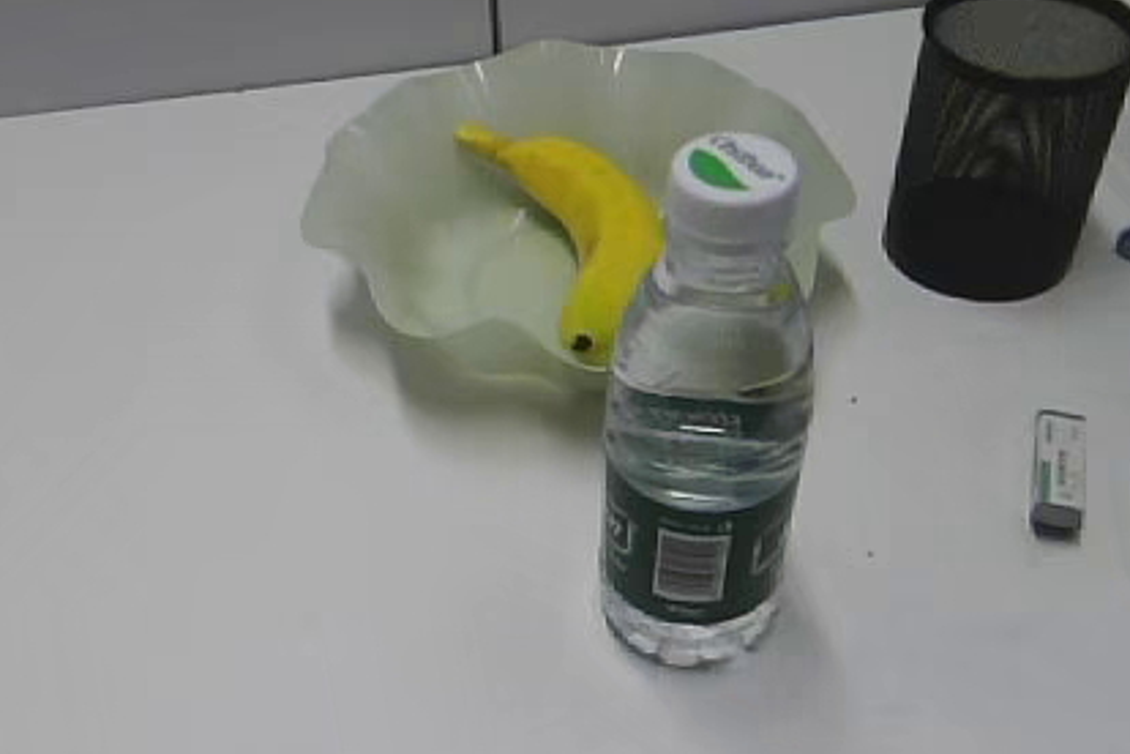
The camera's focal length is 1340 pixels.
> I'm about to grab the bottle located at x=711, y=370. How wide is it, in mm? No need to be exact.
55
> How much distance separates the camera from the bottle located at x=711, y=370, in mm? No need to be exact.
348
